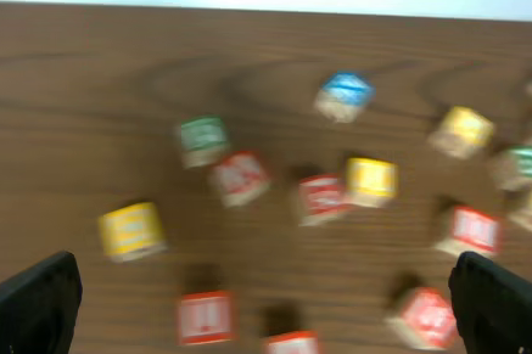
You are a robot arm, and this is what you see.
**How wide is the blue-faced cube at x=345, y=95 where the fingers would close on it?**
approximately 38 mm

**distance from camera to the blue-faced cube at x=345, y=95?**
approximately 356 mm

